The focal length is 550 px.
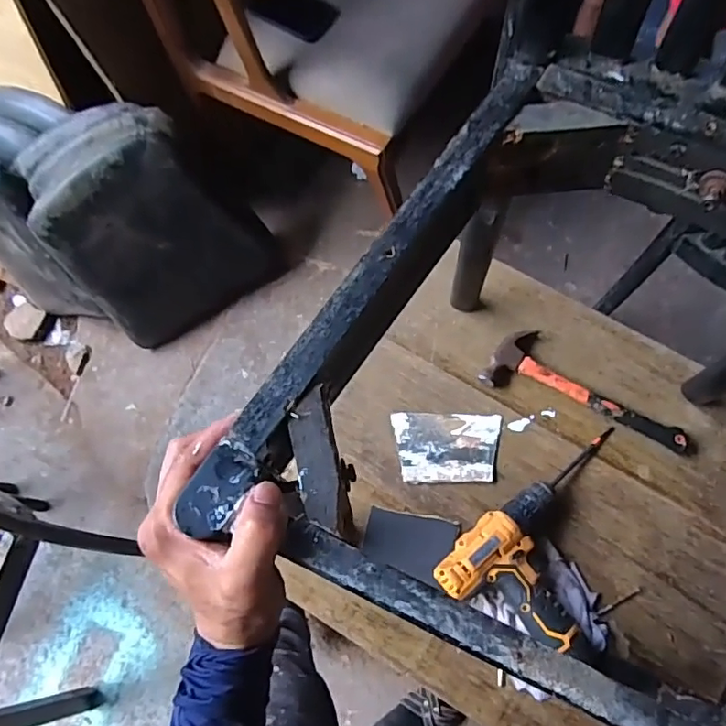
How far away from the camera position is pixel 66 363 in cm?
157.5

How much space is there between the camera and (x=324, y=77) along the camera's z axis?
1.093 meters

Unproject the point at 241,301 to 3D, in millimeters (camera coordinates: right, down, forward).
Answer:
(-291, -136, 1388)

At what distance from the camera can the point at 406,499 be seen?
0.709 meters

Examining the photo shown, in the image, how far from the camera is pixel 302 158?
1.368 m

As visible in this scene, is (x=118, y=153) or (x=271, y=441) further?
(x=118, y=153)

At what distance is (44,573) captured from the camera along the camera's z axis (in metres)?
1.346

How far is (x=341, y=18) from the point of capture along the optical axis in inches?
43.49

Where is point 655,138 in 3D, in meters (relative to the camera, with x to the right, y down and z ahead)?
(0.199, -0.148, 0.388)

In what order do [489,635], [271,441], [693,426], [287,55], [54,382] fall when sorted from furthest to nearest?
[54,382]
[287,55]
[693,426]
[271,441]
[489,635]

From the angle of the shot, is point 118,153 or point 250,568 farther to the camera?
point 118,153

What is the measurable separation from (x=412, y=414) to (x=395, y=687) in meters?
0.741

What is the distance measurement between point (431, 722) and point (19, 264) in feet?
4.670

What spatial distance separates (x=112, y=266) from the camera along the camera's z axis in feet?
4.140

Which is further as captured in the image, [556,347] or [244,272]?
[244,272]

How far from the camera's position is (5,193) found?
1266 millimetres

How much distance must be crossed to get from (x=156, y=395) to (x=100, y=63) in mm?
694

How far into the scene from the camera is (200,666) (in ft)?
1.027

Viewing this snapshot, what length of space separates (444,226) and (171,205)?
973 mm

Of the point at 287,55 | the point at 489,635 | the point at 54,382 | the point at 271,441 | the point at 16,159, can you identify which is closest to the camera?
the point at 489,635

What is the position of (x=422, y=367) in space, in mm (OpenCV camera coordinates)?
(85, 12, 768)

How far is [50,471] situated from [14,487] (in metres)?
0.121

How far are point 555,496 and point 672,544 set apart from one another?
0.163 meters
